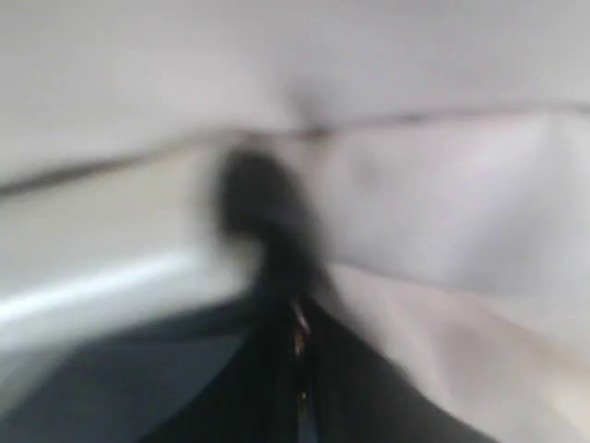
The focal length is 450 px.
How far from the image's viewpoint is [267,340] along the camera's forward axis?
90 millimetres

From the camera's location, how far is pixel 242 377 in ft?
0.254

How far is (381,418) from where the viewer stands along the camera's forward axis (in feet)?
0.207

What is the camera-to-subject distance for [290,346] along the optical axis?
0.300ft

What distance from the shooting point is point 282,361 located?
3.30 inches

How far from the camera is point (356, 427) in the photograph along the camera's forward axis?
6.1 cm

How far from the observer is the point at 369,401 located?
0.224 ft

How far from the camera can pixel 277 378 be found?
7.7 centimetres

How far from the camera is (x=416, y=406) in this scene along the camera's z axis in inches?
2.64
